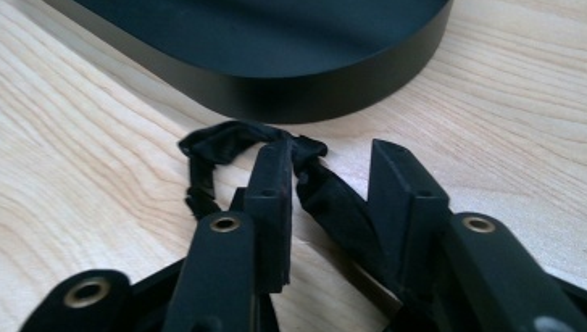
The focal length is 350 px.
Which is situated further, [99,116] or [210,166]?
[99,116]

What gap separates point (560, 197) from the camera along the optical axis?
0.396 feet

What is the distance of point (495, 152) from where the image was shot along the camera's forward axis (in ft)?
0.432

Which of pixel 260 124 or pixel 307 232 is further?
pixel 260 124

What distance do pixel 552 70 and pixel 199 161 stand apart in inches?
6.07

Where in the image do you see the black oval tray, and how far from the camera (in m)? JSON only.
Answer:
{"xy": [284, 99], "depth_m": 0.133}

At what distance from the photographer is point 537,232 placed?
11.6 centimetres

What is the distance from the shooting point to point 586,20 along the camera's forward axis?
0.515ft

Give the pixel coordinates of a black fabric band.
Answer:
(236, 136)

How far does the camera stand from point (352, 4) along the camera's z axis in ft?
0.588

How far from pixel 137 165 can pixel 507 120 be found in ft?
0.502

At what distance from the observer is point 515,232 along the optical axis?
117 millimetres

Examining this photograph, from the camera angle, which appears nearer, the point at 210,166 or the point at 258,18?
the point at 210,166

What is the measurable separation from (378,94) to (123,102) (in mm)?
119

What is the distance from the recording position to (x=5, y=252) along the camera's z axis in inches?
5.45

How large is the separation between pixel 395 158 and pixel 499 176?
0.208 ft

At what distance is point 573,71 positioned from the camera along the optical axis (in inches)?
5.68

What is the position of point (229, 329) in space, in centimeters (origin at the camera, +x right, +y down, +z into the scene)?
(-0.9, 2.2, 4.8)

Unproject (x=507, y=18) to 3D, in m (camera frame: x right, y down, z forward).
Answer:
(0.103, -0.071, 0.163)
